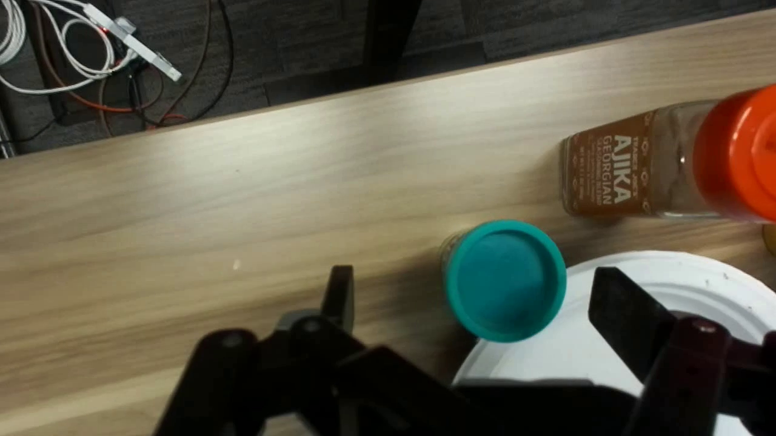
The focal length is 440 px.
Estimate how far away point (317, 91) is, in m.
1.315
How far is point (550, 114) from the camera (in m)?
0.238
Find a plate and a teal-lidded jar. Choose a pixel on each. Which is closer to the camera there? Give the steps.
Plate: pixel (685, 269), depth ≈ 22.3 cm
Teal-lidded jar: pixel (508, 281), depth ≈ 18.6 cm
Depths: 18.6 < 22.3
Answer: teal-lidded jar
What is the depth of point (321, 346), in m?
0.106
